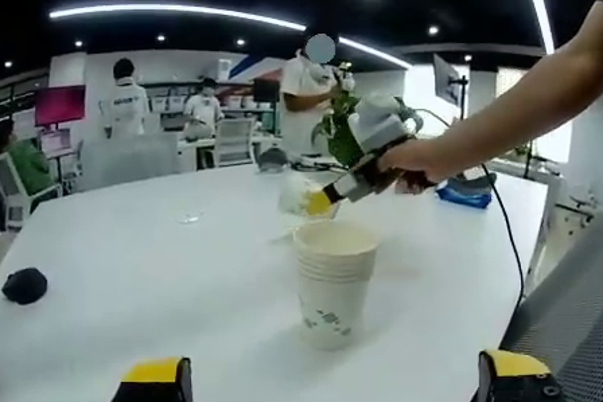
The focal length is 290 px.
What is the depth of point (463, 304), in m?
0.332
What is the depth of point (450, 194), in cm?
82.0
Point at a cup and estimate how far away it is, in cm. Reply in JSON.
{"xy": [325, 285], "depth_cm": 22.2}
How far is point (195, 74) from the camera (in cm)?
433.7
